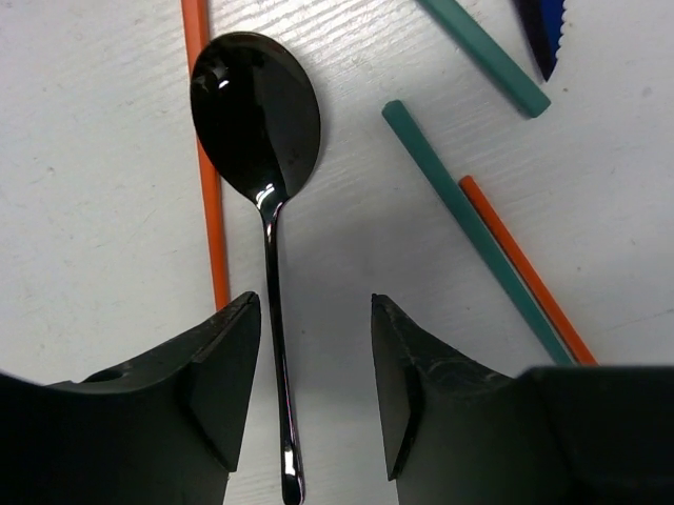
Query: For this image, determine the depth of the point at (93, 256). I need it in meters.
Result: The point at (93, 256) sits about 0.161 meters away.
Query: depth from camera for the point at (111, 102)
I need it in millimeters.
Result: Approximately 137 millimeters.
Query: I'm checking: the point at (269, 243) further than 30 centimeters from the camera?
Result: no
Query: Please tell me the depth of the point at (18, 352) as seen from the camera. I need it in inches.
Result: It's roughly 7.3 inches from the lens.
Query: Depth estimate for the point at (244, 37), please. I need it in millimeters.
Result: I'd say 114 millimeters.
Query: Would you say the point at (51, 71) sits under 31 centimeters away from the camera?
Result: yes
